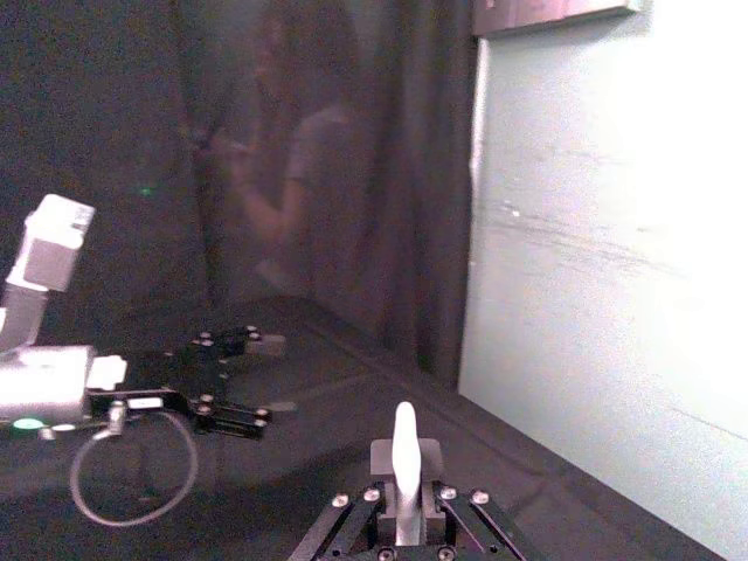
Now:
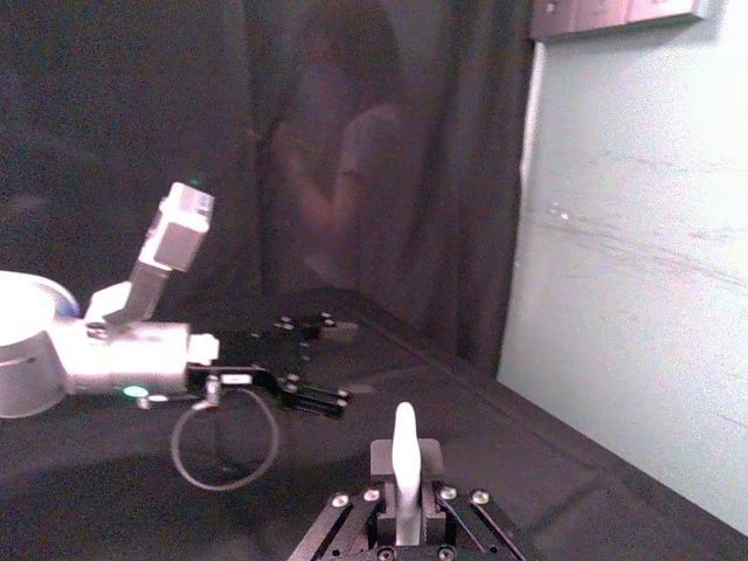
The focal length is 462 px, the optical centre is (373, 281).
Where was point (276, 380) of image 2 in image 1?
[187, 402]
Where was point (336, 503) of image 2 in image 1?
on the gripper
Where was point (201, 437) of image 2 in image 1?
[123, 465]
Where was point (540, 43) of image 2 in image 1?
[483, 40]
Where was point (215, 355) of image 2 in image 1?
[121, 379]
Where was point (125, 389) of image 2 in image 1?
[16, 422]
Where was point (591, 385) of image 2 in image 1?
[550, 383]
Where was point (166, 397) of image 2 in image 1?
[73, 426]
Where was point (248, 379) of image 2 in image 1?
[159, 402]
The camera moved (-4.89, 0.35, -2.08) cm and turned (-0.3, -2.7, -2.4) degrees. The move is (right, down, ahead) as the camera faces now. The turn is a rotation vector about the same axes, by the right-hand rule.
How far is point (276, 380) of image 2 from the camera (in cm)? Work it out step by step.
Same point in image 1: (187, 402)
Lens distortion: small
Without the rotation = (187, 402) rotated by (0.3, 2.7, 2.4) degrees = (207, 390)
Shift in x = 207 - 276 = -69 px
Pixels from centre = 207 - 373 = -166 px
Depth = (focal length · move right - pixels from centre · move ahead) / shift = (462 · (-4.89) - (-166) · (-2.08)) / (-69) = (-2259.18 - 345.28) / (-69) = -2604.46 / (-69) = 37.7 cm
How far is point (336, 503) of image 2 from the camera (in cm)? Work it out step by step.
Same point in image 1: it moves with the camera, so can't triangulate
Depth ≈ 12.5 cm
